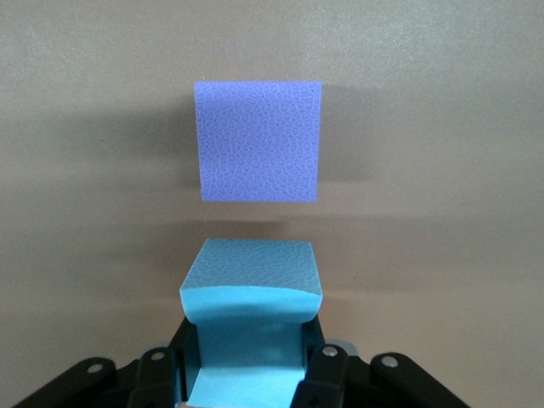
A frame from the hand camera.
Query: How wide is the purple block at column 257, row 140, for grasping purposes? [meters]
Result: 0.058 meters
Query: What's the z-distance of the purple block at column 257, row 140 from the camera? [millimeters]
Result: 156 millimeters
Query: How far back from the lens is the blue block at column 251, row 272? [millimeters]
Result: 151 millimeters
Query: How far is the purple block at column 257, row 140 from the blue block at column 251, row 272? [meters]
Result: 0.062 meters
